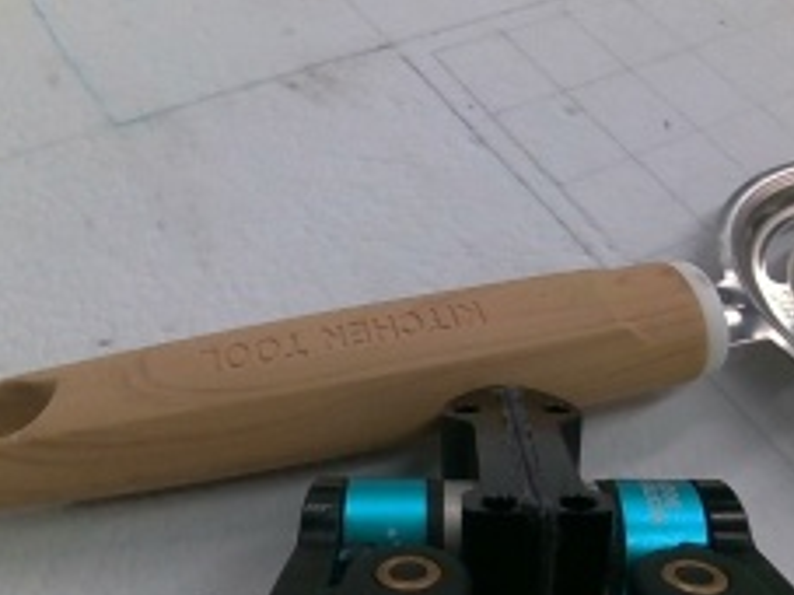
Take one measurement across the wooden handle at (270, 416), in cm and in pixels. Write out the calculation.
Actual size ≈ 2.1 cm
Edges: (253, 325), (280, 466)
Size in the image = √((280 − 253)² + (466 − 325)²) = 144 px
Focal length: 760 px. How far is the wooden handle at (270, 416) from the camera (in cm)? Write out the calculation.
Distance from the camera = focal length × actual size ÷ size in the image = 760 × 2.1 ÷ 144 = 11.1 cm
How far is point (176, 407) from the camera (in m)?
0.103
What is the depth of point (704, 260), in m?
0.144
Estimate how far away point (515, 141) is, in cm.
15.7
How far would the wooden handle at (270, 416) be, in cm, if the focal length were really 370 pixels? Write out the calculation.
Distance from the camera = focal length × actual size ÷ size in the image = 370 × 2.1 ÷ 144 = 5.4 cm
